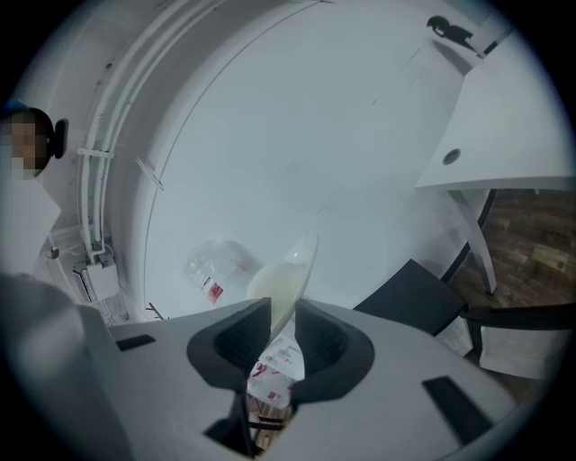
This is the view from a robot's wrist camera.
the surface at [188, 235] z distance from camera - 0.844m.
real distance the surface at [346, 144] to the surface at [224, 247] - 0.863m.
estimated 3D distance, the surface at [395, 239] to the surface at [400, 287] - 0.241m.
the surface at [395, 239] distance from lens - 0.551m.
farther from lens, the surface at [346, 144] or the surface at [228, 244] - The surface at [228, 244].
